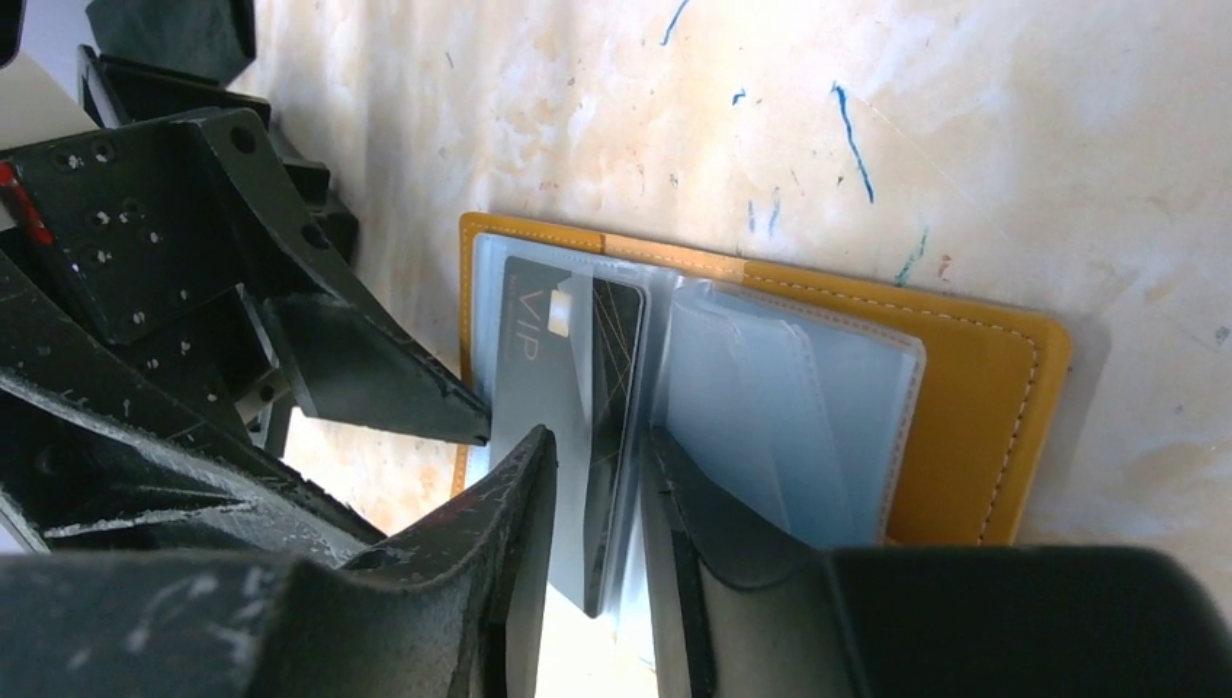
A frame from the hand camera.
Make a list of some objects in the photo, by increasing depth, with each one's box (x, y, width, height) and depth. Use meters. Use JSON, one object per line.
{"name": "tan leather card wallet", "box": [461, 214, 610, 330], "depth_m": 0.101}
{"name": "black VIP card", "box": [491, 257, 153, 360], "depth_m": 0.161}

